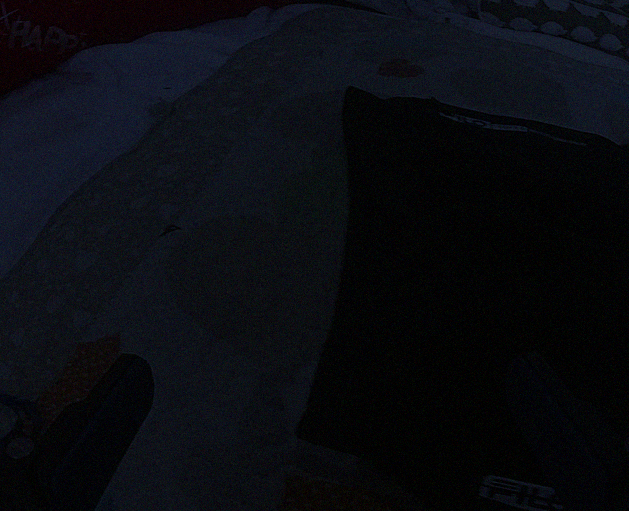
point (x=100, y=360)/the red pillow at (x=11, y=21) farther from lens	the red pillow at (x=11, y=21)
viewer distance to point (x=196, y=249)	24.6 cm
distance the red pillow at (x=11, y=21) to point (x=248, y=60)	36.3 cm
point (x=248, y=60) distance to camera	42.2 cm
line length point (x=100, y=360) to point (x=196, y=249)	8.8 cm
